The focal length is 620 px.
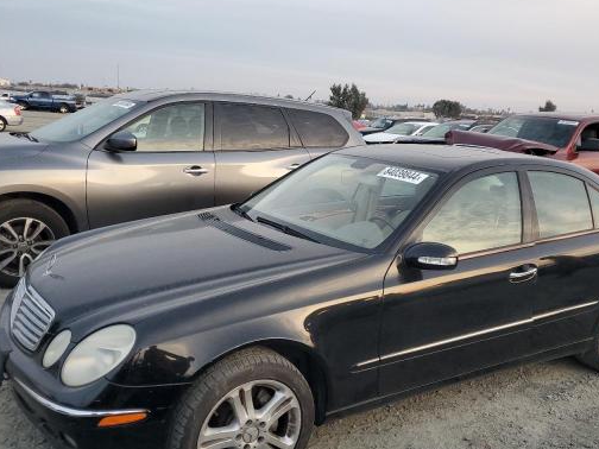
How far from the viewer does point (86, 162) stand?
17.1ft

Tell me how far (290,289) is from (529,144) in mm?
6638

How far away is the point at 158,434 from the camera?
8.10 feet

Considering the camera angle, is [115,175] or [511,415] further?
[115,175]

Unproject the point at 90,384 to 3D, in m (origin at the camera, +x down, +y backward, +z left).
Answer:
(0.62, -2.42, 0.80)

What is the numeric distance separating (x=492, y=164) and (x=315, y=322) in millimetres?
1523

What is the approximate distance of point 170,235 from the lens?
135 inches

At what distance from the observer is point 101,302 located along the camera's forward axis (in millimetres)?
2644

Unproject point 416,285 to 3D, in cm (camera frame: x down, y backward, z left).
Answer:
(30, -301, -57)

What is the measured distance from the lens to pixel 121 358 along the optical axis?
2.42m

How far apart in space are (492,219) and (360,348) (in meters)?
1.14

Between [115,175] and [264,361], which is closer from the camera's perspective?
[264,361]

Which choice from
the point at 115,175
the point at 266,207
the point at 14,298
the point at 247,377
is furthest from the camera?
the point at 115,175

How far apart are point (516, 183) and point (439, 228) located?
2.33ft

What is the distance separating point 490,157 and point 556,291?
88 centimetres

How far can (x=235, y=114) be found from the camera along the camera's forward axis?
587cm

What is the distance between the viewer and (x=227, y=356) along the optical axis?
255cm

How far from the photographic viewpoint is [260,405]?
267 cm

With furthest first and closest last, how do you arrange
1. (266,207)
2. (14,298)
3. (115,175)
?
1. (115,175)
2. (266,207)
3. (14,298)

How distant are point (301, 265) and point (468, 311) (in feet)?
3.16

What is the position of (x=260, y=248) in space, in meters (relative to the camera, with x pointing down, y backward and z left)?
(0.12, -3.11, 0.19)

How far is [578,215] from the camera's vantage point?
12.4 feet

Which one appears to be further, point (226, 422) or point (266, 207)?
point (266, 207)
